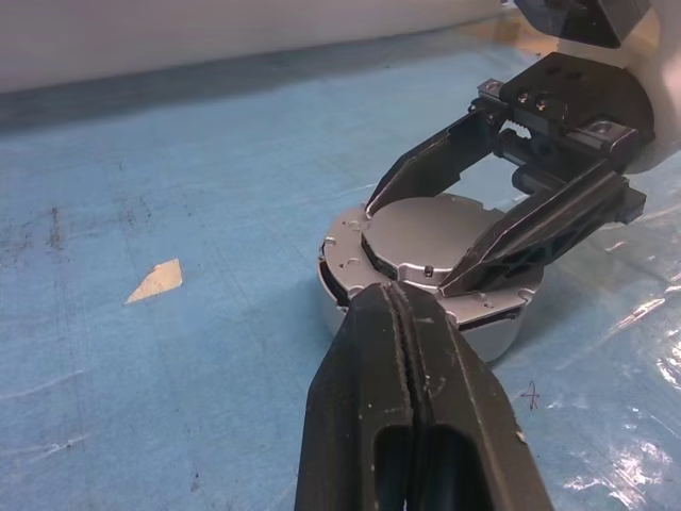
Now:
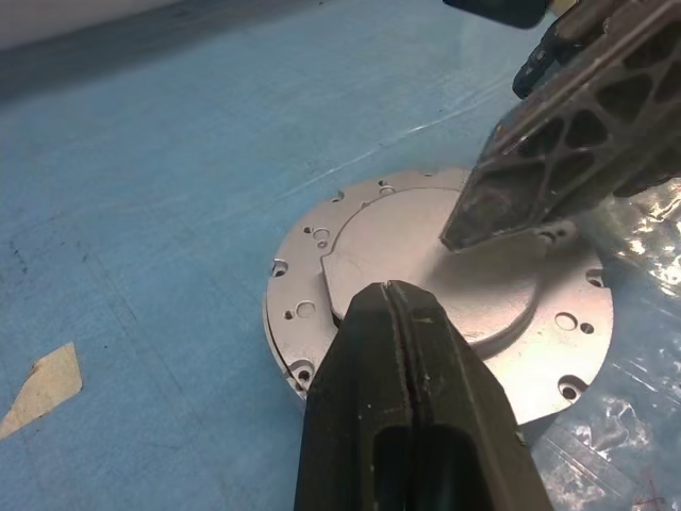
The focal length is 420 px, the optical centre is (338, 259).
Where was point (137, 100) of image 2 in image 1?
[236, 120]
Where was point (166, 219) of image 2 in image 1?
[247, 199]
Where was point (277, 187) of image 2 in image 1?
[328, 191]
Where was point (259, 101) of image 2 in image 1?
[325, 133]
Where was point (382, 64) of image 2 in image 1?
[425, 120]
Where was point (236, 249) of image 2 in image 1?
[293, 224]
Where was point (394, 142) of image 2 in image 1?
hidden
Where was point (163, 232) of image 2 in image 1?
[244, 207]
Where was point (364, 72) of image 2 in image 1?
[410, 124]
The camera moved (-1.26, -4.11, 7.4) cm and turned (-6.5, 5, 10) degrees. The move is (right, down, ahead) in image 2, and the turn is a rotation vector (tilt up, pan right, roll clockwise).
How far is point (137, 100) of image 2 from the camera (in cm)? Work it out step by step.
In image 1: (236, 120)
Lens distortion: small
With the camera's turn undone = (236, 120) rotated by (6.5, -5, -10) degrees = (162, 85)
Disparity in x = 162 - 137 = 25 px
Pixels from centre = 162 - 338 = -176 px
Depth = (focal length * move right - pixels from centre * move ahead) / disparity = (420 * (-1.26) - (-176) * 7.4) / 25 = (-529.2 - (-1302.4)) / 25 = 773.2 / 25 = 30.9 cm
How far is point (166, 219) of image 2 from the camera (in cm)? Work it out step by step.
In image 1: (247, 199)
Lens distortion: small
With the camera's turn undone = (247, 199) rotated by (6.5, -5, -10) degrees = (192, 168)
Disparity in y = 168 - 219 = -51 px
Pixels from centre = 168 - 259 = -91 px
Depth = (focal length * move down - pixels from centre * move ahead) / disparity = (420 * (-4.11) - (-91) * 7.4) / (-51) = (-1726.2 - (-673.4)) / (-51) = -1052.8 / (-51) = 20.6 cm
